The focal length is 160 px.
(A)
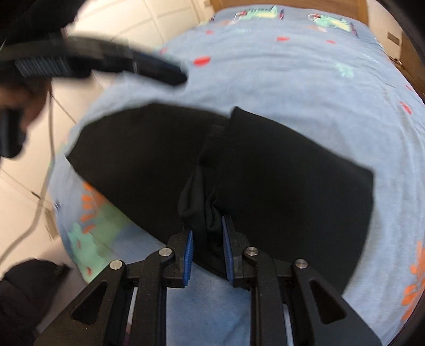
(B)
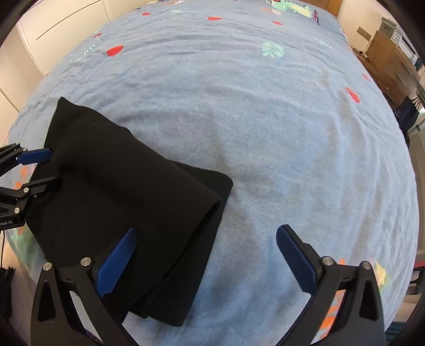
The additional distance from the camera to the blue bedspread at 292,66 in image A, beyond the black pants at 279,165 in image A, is 10cm.
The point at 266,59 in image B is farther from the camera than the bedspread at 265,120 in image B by 5cm.
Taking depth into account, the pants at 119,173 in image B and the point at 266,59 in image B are 29cm apart.
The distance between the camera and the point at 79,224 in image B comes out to 11cm.
